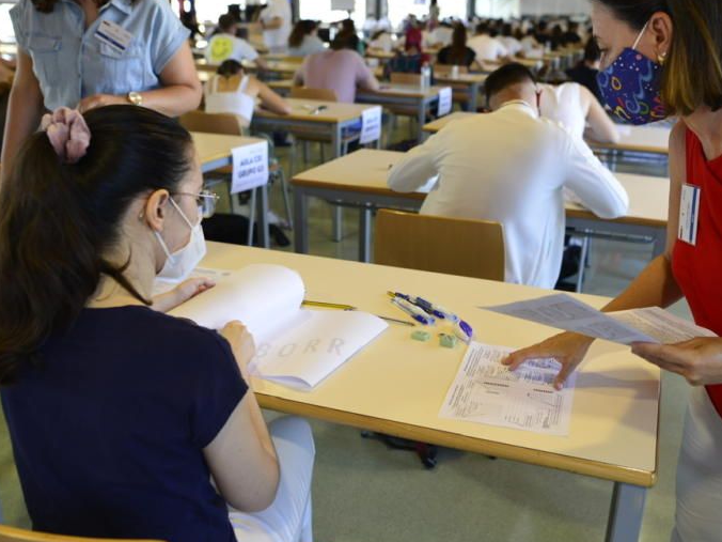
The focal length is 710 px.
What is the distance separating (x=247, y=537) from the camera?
1090 millimetres

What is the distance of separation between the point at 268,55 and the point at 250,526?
9.21m

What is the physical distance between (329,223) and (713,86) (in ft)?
12.2

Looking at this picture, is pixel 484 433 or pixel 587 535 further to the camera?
pixel 587 535

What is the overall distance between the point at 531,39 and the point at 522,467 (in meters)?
10.4

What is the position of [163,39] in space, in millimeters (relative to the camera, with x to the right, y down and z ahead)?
(-553, -657, 2061)

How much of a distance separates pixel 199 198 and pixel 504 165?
1.14 metres

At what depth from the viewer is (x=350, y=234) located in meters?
4.38

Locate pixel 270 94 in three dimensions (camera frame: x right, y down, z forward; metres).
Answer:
(-0.55, -1.09, 4.42)

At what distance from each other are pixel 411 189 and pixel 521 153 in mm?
518

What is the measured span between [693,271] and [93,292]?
89 cm

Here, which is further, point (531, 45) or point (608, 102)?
point (531, 45)

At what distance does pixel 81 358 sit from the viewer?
85 cm

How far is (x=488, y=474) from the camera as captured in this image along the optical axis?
2.12 m

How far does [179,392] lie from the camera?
0.83 meters

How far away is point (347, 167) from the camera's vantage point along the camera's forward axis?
2970mm

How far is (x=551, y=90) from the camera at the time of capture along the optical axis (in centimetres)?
318

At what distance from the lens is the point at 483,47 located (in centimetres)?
894

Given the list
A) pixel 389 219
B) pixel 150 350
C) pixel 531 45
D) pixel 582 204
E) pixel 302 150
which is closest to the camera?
pixel 150 350

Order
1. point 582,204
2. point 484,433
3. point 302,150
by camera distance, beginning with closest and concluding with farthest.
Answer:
1. point 484,433
2. point 582,204
3. point 302,150

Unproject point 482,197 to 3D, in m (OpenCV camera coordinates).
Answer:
(0.36, -0.22, 2.08)

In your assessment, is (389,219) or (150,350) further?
(389,219)

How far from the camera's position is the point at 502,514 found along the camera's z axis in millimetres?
1937
